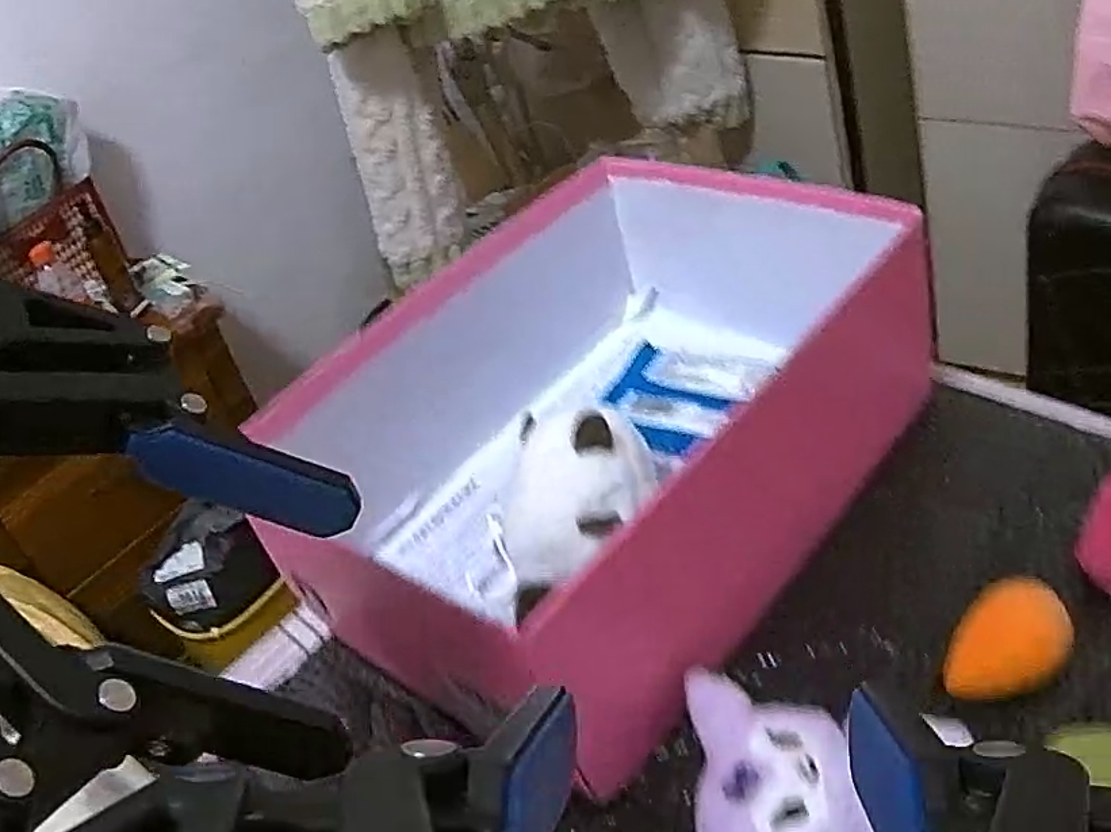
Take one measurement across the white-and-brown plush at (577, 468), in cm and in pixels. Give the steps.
Physical size ≈ 8.0 cm
Edges: (501, 547), (625, 419)
Size in pixels = √((625 - 501)² + (547 - 419)²) = 178 px
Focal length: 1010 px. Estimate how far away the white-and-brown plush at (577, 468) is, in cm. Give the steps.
Depth = focal length · physical size / size in pixels = 1010 · 8.0 / 178 = 45.4 cm
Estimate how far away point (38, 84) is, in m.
1.19
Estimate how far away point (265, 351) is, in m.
1.67
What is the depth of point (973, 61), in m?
1.10
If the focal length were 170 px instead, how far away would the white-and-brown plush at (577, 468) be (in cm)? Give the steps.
Depth = focal length · physical size / size in pixels = 170 · 8.0 / 178 = 7.6 cm
